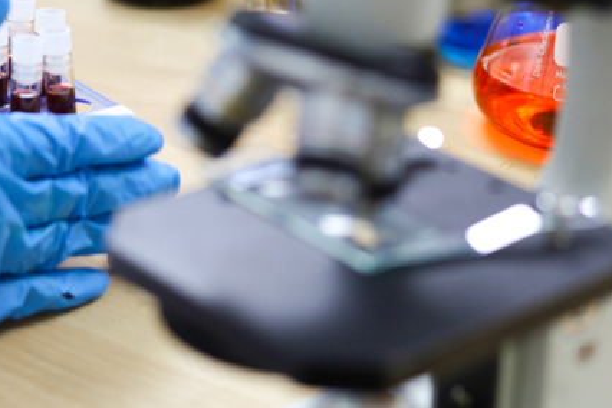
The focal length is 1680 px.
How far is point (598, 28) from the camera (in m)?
0.637
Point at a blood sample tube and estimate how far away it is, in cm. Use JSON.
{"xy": [59, 71], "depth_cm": 80.7}
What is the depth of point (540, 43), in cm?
89.2
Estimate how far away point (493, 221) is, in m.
0.655
